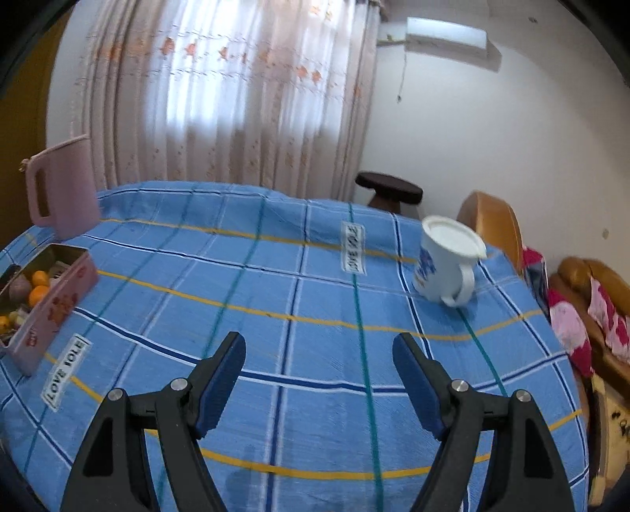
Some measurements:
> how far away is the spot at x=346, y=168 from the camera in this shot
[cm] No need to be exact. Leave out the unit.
222
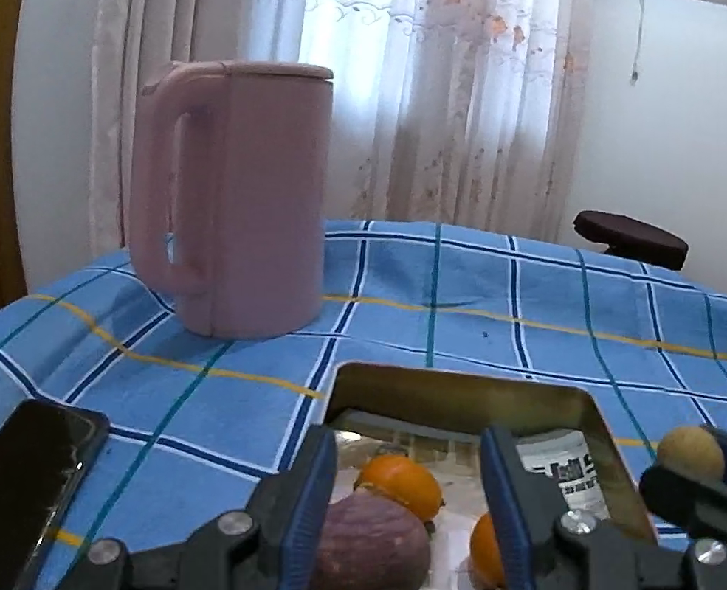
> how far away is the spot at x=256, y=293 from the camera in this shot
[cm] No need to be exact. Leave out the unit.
35
